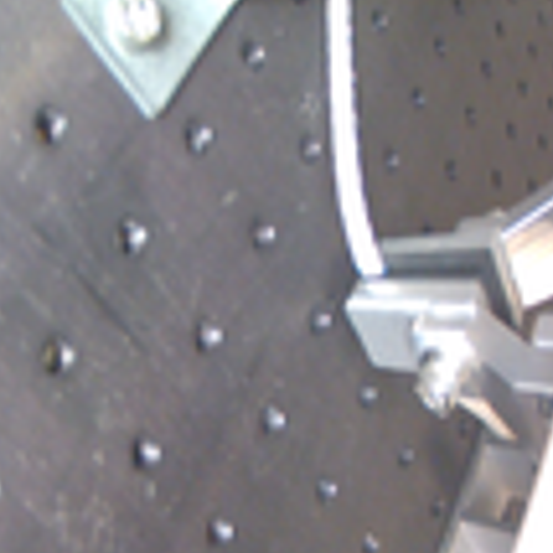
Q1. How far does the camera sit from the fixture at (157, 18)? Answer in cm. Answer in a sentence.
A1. From where the picture was taken, the fixture at (157, 18) is about 11.2 cm away.

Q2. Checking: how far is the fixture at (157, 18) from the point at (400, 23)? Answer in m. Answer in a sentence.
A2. A straight line from the fixture at (157, 18) to the point at (400, 23) would be 0.094 m long.

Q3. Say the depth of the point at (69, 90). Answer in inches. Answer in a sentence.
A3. In this image, the depth of the point at (69, 90) is roughly 4.1 in.

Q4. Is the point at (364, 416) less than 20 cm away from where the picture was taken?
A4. Yes.

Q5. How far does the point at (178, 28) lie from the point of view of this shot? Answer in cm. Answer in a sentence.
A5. The range from the camera to the point at (178, 28) is 11.8 cm.

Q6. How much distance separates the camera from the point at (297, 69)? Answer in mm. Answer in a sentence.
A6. The distance between the lens and the point at (297, 69) is 143 mm.

